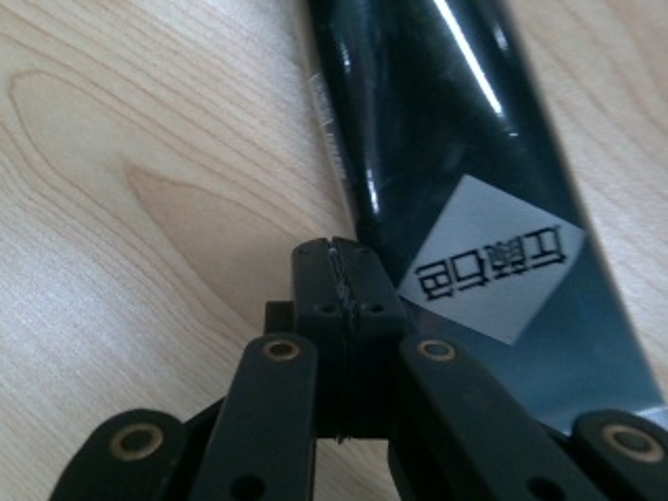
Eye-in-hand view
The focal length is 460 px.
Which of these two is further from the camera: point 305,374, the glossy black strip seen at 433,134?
The glossy black strip seen at 433,134

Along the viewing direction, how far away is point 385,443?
4.7 inches

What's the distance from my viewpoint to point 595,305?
3.9 inches

